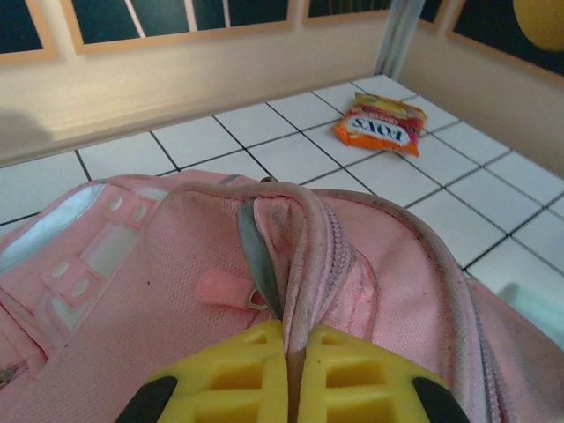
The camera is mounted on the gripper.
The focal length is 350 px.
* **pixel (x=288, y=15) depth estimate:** 558 millimeters
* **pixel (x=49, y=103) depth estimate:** 434 millimeters
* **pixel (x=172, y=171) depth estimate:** 444 millimeters
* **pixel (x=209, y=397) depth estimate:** 59 millimeters
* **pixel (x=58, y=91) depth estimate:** 431 millimeters
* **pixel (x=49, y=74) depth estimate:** 416 millimeters
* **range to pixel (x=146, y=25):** 447 millimeters
